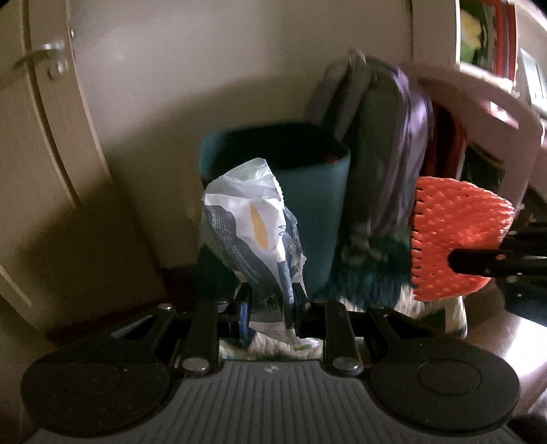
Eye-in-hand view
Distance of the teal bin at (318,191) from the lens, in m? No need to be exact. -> Looks like 0.33 m.
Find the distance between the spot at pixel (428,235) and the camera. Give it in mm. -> Looks like 157 mm.
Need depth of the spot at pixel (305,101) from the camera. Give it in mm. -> Its depth is about 656 mm.
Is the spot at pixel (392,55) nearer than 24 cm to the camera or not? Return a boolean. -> false
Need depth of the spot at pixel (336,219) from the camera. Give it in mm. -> That's 386 mm.
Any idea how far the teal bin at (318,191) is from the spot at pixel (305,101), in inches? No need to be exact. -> roughly 18 in
